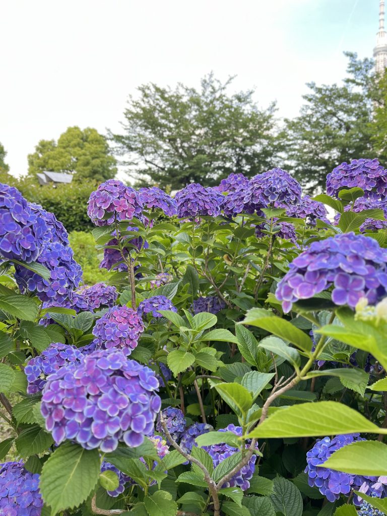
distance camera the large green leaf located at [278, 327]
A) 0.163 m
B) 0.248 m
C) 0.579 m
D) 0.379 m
C
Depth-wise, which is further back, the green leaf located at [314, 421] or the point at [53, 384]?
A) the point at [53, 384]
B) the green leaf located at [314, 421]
A
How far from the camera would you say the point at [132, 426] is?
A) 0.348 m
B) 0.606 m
B
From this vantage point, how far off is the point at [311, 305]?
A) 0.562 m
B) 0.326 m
A
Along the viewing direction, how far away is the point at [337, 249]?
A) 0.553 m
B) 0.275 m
A
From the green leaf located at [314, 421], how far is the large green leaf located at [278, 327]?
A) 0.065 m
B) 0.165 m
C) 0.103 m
C
